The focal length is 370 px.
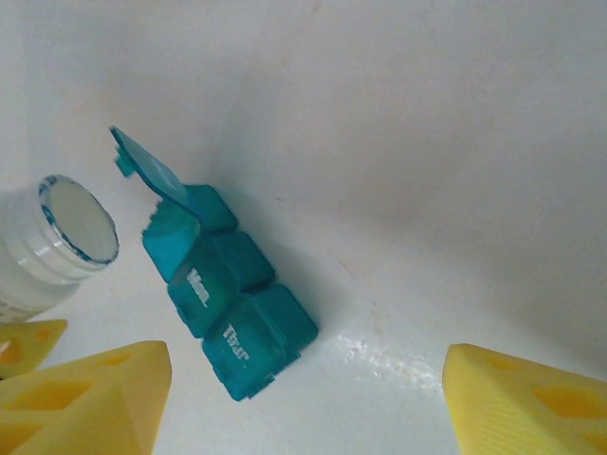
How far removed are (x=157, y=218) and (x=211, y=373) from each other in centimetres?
8.1

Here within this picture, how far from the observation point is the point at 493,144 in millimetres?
101

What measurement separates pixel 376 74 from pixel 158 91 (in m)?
0.12

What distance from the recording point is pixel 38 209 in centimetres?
11.3

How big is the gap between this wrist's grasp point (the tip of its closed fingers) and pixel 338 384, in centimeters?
5.3

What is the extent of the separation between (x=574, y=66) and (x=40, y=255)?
15.7 cm

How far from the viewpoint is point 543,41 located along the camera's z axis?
9.3cm

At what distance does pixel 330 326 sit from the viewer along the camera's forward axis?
138 millimetres

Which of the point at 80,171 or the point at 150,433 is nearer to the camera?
the point at 150,433

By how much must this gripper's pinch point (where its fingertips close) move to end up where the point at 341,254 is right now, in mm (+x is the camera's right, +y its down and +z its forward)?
(13, -24, 39)

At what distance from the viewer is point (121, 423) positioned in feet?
0.24

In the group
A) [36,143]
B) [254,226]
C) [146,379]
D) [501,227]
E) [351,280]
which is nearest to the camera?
[146,379]

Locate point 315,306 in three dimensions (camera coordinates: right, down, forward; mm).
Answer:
(5, 30, 142)

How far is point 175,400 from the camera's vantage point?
0.20 metres

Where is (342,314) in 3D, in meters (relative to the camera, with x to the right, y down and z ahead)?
(0.015, 0.031, 0.135)

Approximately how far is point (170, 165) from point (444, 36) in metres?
0.14

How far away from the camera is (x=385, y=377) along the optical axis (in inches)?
5.02

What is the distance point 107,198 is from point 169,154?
0.07m

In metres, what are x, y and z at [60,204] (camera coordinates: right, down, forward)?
(-0.079, -0.008, 0.120)

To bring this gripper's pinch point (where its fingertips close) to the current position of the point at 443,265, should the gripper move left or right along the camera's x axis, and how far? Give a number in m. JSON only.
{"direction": "right", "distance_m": 0.041}

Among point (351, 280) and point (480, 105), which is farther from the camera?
point (351, 280)

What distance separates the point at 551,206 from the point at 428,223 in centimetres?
3.2

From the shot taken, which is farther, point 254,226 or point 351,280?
point 254,226

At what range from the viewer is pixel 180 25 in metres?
0.17

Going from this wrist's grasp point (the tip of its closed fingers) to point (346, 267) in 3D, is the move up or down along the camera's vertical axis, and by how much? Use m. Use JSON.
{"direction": "up", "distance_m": 0.019}

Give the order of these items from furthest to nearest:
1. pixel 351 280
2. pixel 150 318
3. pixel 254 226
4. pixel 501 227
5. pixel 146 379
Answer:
pixel 150 318 → pixel 254 226 → pixel 351 280 → pixel 501 227 → pixel 146 379

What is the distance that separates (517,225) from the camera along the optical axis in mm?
100
